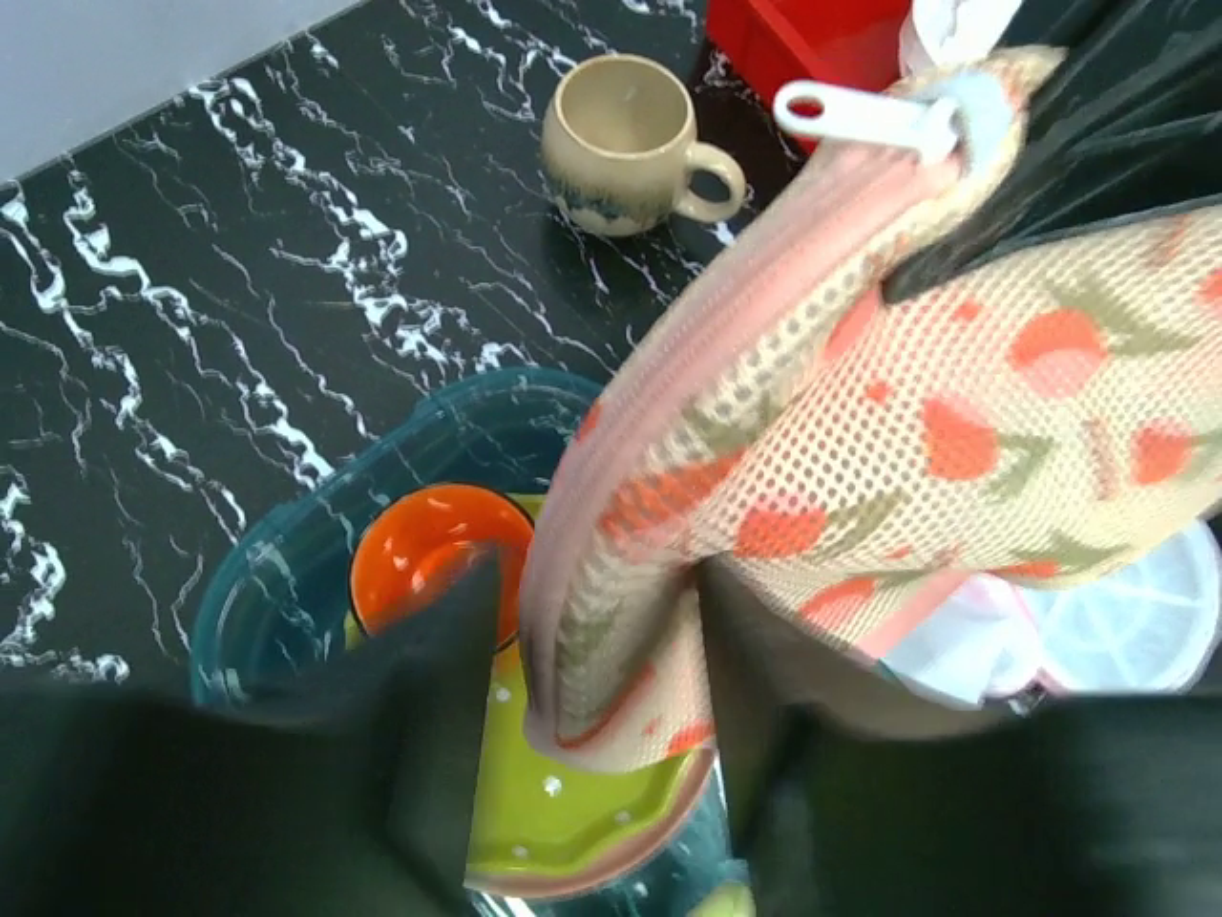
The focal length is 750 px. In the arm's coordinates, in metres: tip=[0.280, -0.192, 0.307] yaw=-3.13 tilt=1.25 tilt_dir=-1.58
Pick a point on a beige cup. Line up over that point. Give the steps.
Beige cup: pixel (600, 167)
Where the gripper would land: (604, 562)
Error right in the image: about 0.005 m
Error up in the image: about 0.296 m
Image right, in the arm's axes = (cos(yaw), sin(yaw)) = (cos(-3.13), sin(-3.13)) = (-1.000, -0.012)
Image up, in the arm's axes = (-sin(yaw), cos(yaw)) = (0.012, -1.000)
Move = error right * image right + error up * image up = 0.005 * (-1.000, -0.012) + 0.296 * (0.012, -1.000) = (-0.001, -0.296) m
Target = tip + move = (0.280, -0.192) + (-0.001, -0.296) = (0.279, -0.488) m
Distance to move = sqrt((-0.001)^2 + (-0.296)^2) = 0.296 m
Lined up before moving (within 0.02 m)? 0.296 >= 0.02, so no
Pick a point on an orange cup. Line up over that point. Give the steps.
Orange cup: pixel (417, 545)
Where the gripper would land: (604, 562)
Error right in the image: about -0.085 m
Error up in the image: about 0.068 m
Image right, in the arm's axes = (cos(yaw), sin(yaw)) = (cos(-3.13), sin(-3.13)) = (-1.000, -0.012)
Image up, in the arm's axes = (-sin(yaw), cos(yaw)) = (0.012, -1.000)
Move = error right * image right + error up * image up = -0.085 * (-1.000, -0.012) + 0.068 * (0.012, -1.000) = (0.086, -0.067) m
Target = tip + move = (0.280, -0.192) + (0.086, -0.067) = (0.366, -0.259) m
Distance to move = sqrt(0.086^2 + (-0.067)^2) = 0.109 m
Lined up before moving (within 0.02 m)? 0.109 >= 0.02, so no
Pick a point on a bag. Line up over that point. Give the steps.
Bag: pixel (944, 373)
Where the gripper would land: (604, 562)
Error right in the image: about 0.069 m
Error up in the image: about 0.037 m
Image right, in the arm's axes = (cos(yaw), sin(yaw)) = (cos(-3.13), sin(-3.13)) = (-1.000, -0.012)
Image up, in the arm's axes = (-sin(yaw), cos(yaw)) = (0.012, -1.000)
Move = error right * image right + error up * image up = 0.069 * (-1.000, -0.012) + 0.037 * (0.012, -1.000) = (-0.069, -0.038) m
Target = tip + move = (0.280, -0.192) + (-0.069, -0.038) = (0.211, -0.230) m
Distance to move = sqrt((-0.069)^2 + (-0.038)^2) = 0.079 m
Lined up before moving (within 0.02 m)? 0.079 >= 0.02, so no
